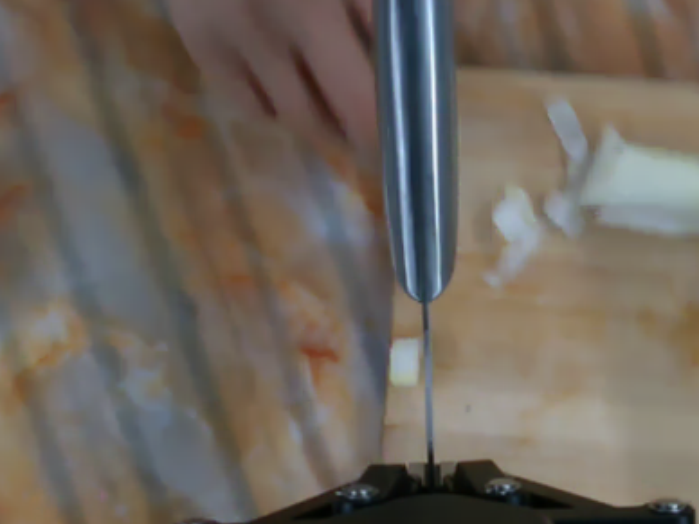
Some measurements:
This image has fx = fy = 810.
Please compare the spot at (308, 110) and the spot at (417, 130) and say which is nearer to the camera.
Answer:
Between the spot at (308, 110) and the spot at (417, 130), the lens is nearest to the spot at (417, 130).
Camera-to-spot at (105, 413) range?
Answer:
The spot at (105, 413) sits 402 mm from the camera.
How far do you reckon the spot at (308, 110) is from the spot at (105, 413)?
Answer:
The estimated distance from the spot at (105, 413) to the spot at (308, 110) is 173 mm.
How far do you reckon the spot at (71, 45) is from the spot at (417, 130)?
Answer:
The straight-line distance between the spot at (71, 45) and the spot at (417, 130) is 275 mm.
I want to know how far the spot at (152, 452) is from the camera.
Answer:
In this image, the depth of the spot at (152, 452) is roughly 402 mm.
